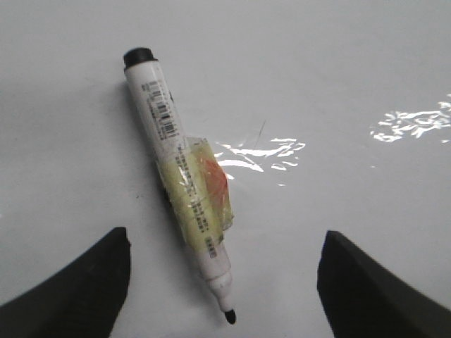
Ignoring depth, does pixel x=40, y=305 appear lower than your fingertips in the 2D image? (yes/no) Yes.
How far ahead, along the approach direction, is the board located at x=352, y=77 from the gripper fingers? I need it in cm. The board located at x=352, y=77: 9.9 centimetres.
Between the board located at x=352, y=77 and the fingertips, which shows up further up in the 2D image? In the 2D image, the board located at x=352, y=77 appears further up.
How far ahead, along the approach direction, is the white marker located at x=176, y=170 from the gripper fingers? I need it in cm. The white marker located at x=176, y=170: 4.5 centimetres.
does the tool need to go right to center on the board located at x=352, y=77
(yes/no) Yes
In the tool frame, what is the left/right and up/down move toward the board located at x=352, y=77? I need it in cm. Move the gripper 7.2 centimetres right and 4.4 centimetres up.
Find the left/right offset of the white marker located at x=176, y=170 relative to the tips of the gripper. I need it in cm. From here, 2.1 centimetres left.
